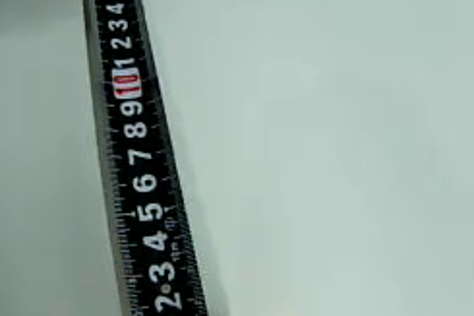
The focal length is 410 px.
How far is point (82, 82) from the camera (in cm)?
17.0
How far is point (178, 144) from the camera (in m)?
0.16
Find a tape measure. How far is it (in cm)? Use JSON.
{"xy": [157, 262], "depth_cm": 11.4}
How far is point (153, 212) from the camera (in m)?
0.12
